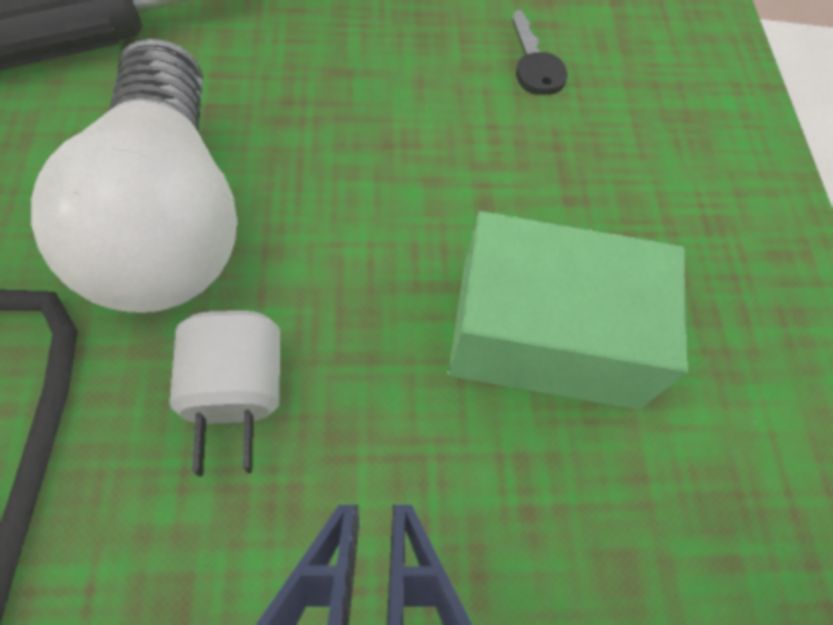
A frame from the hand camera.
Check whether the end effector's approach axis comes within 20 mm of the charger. no
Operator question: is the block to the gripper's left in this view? no
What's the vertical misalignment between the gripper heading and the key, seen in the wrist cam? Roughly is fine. up by 58 mm
